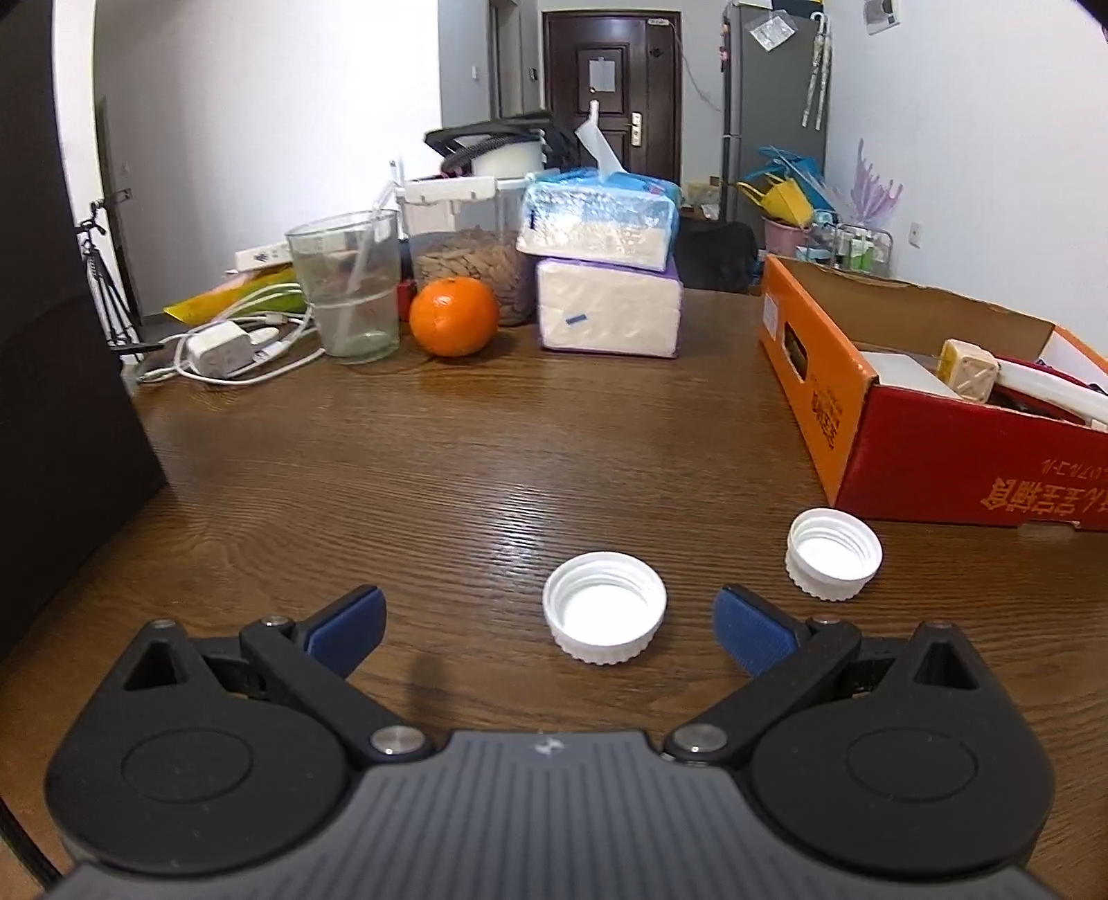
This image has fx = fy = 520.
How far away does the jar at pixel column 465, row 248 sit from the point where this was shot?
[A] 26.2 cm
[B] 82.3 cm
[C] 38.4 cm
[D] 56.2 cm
[C]
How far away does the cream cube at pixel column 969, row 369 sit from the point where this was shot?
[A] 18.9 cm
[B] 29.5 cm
[B]
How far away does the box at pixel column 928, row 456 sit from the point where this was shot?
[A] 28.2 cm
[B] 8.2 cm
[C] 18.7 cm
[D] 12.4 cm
[C]
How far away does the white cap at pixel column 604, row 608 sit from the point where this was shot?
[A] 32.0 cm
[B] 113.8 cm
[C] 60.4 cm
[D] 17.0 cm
[D]
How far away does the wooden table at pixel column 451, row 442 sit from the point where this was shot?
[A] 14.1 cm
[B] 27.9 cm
[B]
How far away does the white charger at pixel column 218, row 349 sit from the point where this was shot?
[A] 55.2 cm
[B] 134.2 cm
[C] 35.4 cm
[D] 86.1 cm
[C]
